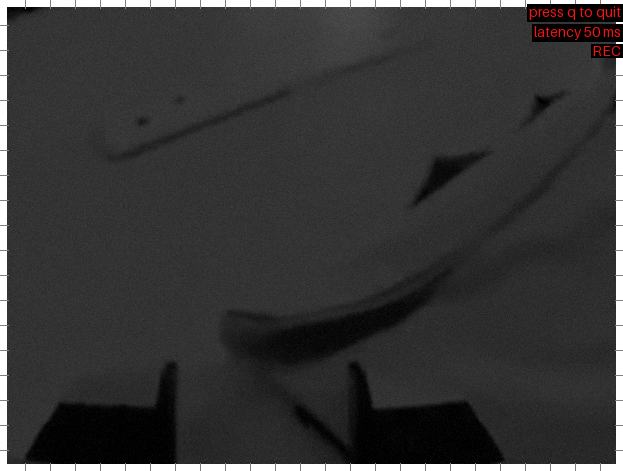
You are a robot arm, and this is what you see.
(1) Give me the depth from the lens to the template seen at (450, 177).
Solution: 211 mm
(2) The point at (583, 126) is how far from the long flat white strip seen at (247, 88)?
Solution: 225 mm
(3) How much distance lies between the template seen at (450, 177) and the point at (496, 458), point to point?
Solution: 157 mm
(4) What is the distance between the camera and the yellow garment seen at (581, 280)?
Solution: 156 mm
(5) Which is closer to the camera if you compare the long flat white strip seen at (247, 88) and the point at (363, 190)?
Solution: the point at (363, 190)
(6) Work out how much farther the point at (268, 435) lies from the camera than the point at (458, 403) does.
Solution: 34 mm
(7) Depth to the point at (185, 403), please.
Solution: 136 mm
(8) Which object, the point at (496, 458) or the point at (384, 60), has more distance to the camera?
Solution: the point at (384, 60)
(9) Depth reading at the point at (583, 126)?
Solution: 233 mm
